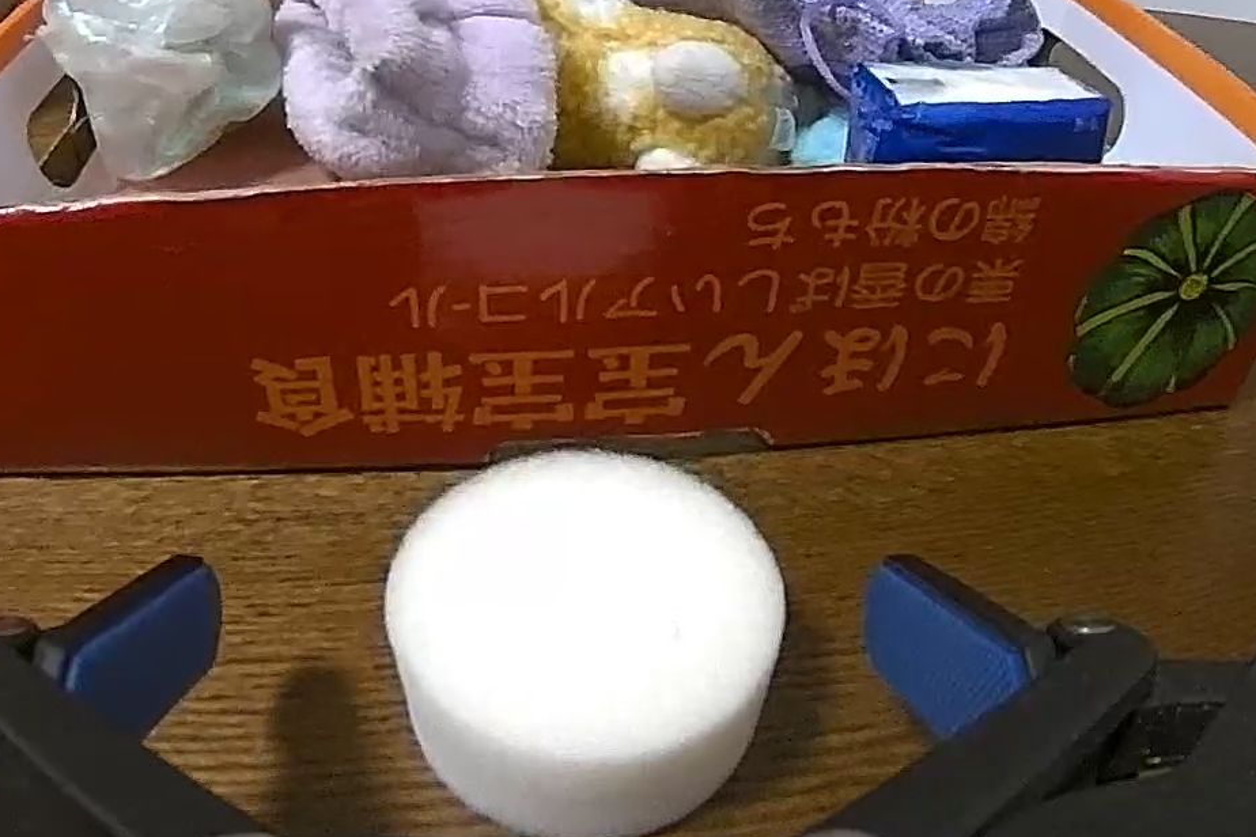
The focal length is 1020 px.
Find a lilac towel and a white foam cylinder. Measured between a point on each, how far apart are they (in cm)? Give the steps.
Lilac towel: at (417, 61), depth ≈ 21.2 cm
White foam cylinder: at (583, 639), depth ≈ 14.0 cm
Difference across the image ≈ 10.5 cm
Depth difference = 21.2 − 14.0 = 7.2 cm
Distance = √(difference across the image² + depth difference²) = √(10.5² + 7.2²) = 12.7 cm
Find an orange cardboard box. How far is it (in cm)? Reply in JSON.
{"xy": [553, 333], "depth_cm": 19.1}
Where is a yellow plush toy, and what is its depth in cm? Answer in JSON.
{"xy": [662, 88], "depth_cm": 26.7}
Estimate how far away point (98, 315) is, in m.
0.181
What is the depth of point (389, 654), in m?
0.175
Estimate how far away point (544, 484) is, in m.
0.164
